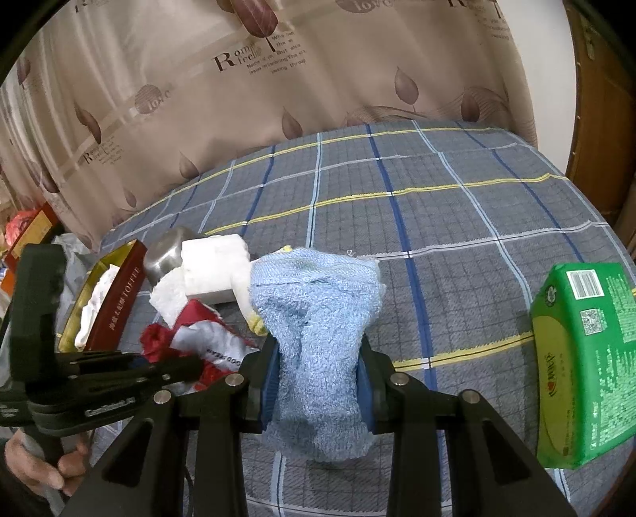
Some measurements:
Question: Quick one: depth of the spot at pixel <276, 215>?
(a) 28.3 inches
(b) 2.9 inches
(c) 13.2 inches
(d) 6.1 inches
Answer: c

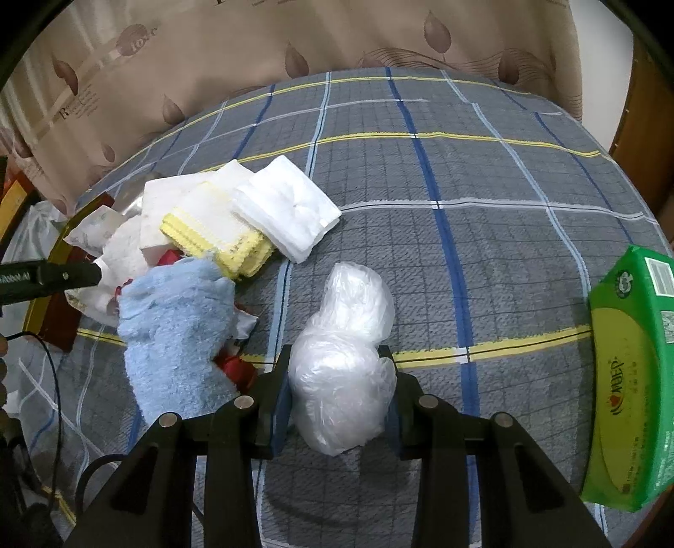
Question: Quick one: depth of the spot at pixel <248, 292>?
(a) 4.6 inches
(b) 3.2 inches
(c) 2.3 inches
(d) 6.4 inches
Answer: d

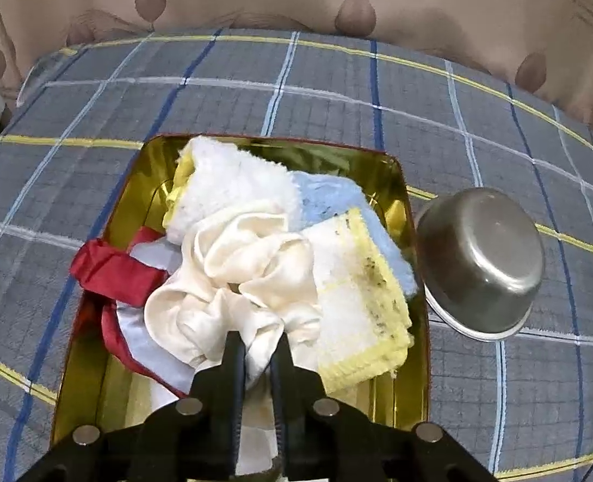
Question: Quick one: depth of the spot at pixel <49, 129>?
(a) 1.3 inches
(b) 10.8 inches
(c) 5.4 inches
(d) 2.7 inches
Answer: b

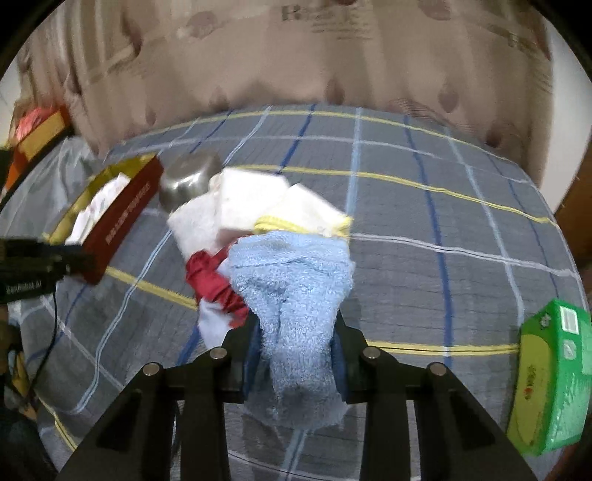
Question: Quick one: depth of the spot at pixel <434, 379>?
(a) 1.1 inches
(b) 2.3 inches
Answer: b

